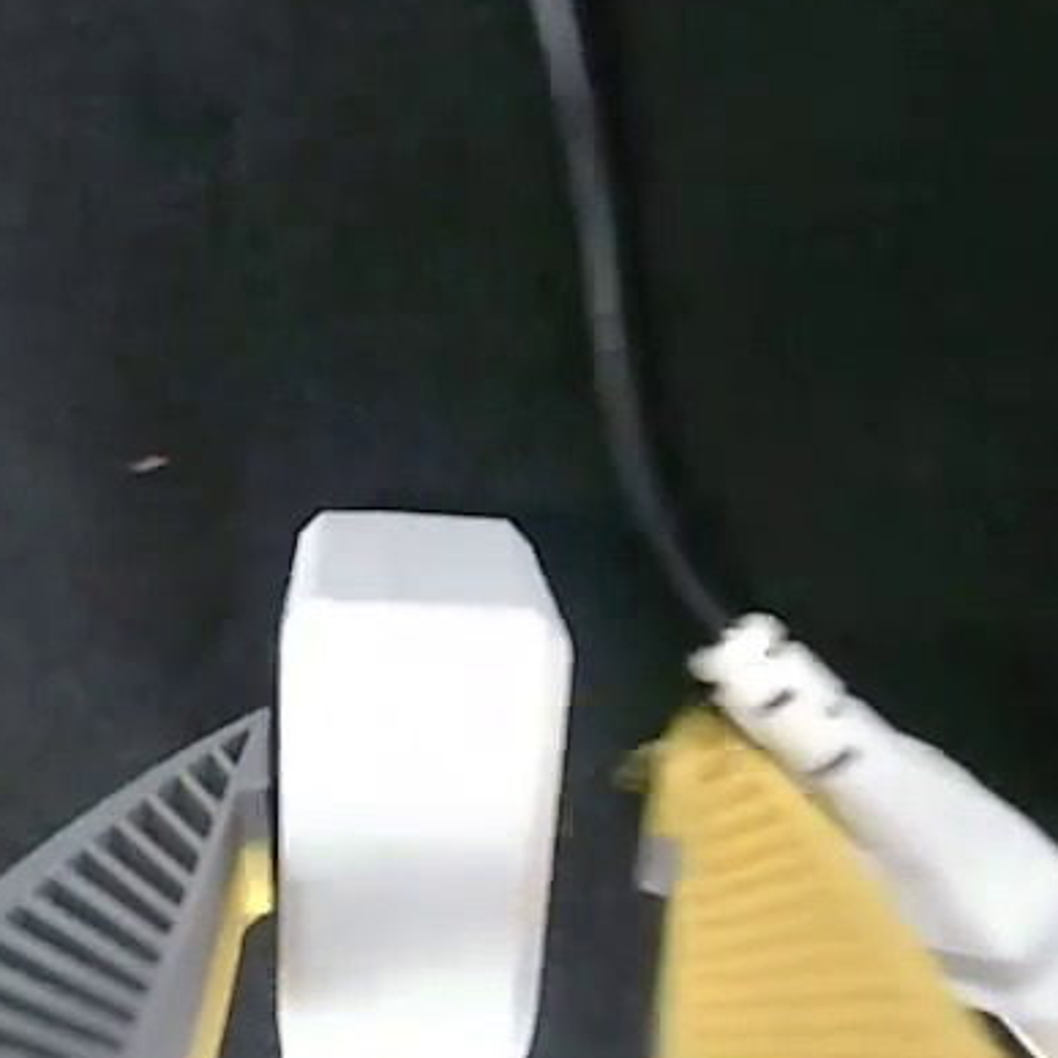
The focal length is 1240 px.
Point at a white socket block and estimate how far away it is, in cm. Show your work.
Location: (421, 636)
Opposite edges: (280, 830), (552, 847)
Apparent size = sqrt((552 - 280)^2 + (847 - 830)^2) = 273 px
Physical size: about 2.1 cm
Depth = focal length * physical size / apparent size = 1240 * 2.1 / 273 = 9.5 cm
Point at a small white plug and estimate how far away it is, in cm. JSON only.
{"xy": [1040, 936], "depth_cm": 9.8}
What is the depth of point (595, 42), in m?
0.097
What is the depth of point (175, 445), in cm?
11.0
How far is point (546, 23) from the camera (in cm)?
9.7
